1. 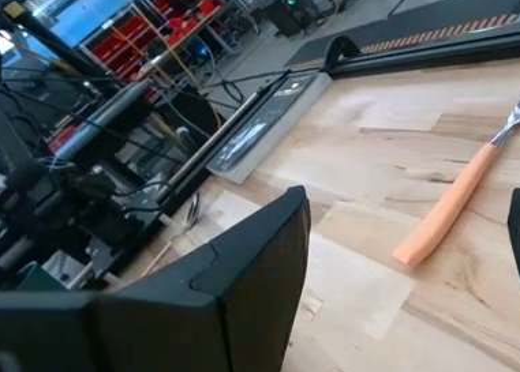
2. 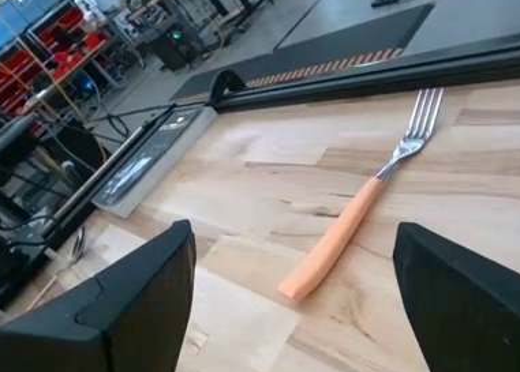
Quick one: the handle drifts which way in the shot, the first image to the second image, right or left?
left

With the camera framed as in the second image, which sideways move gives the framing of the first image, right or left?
left

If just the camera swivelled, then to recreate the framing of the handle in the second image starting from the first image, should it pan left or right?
right

